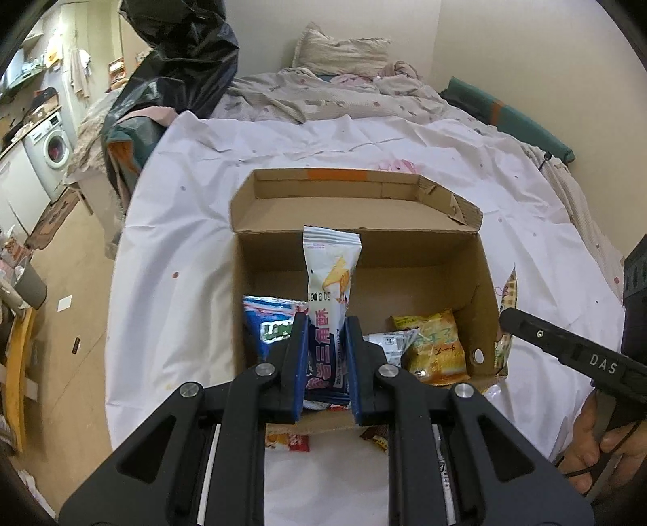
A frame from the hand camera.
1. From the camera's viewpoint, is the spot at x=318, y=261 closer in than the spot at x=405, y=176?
yes
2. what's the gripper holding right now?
a white and purple snack bar packet
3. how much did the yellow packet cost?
i can't tell its price from the photo.
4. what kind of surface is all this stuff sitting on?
a bed with a white sheet over it
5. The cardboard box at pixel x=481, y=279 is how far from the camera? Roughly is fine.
roughly 260 mm
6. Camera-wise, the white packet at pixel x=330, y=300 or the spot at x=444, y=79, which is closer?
the white packet at pixel x=330, y=300
